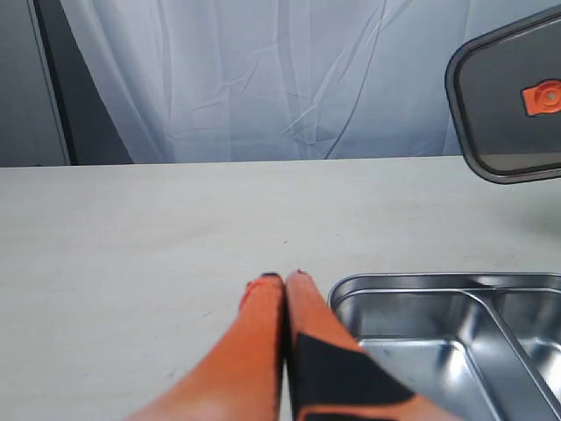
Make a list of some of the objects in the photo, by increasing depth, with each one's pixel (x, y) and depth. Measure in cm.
- metal compartment lunch box: [480, 346]; 33.7 cm
- white curtain: [179, 81]; 71.5 cm

